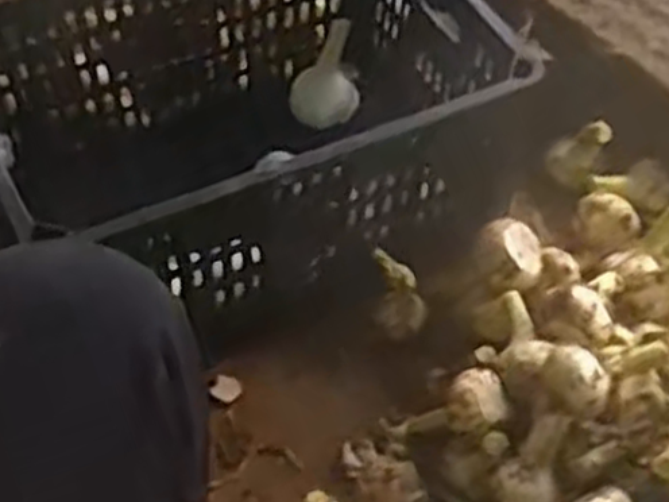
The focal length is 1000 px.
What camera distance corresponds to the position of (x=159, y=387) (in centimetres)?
41.6

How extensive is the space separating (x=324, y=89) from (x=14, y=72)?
327 millimetres

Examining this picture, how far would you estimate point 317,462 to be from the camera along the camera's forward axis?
3.015 ft

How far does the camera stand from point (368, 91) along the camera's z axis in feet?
3.755

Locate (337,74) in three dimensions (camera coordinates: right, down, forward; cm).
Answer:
(0.4, -19.4, 110.1)

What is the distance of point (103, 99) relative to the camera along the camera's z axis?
1.063 metres

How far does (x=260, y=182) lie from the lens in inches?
30.77

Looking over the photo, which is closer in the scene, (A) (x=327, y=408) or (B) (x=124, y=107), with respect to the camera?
(A) (x=327, y=408)

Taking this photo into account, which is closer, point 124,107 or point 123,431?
point 123,431

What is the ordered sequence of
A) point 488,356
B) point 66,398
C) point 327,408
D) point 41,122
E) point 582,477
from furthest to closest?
1. point 41,122
2. point 327,408
3. point 488,356
4. point 582,477
5. point 66,398

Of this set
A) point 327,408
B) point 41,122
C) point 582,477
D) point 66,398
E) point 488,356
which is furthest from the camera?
point 41,122

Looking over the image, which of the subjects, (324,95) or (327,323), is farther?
(324,95)

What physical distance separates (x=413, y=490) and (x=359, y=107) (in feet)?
1.645

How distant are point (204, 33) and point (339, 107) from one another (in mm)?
168

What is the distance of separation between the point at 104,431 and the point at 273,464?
47.9 cm

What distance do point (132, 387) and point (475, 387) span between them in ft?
1.445

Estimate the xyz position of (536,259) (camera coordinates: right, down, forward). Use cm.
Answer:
(18.5, 0.8, 91.4)

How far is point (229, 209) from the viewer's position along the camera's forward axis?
81.2cm

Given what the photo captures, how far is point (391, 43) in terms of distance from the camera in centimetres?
111.7

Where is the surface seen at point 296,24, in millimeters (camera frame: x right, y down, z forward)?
(-42, -250, 1107)

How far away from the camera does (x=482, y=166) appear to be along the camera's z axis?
3.693 feet

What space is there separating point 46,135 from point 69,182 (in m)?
0.065

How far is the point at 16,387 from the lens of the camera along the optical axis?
413 mm
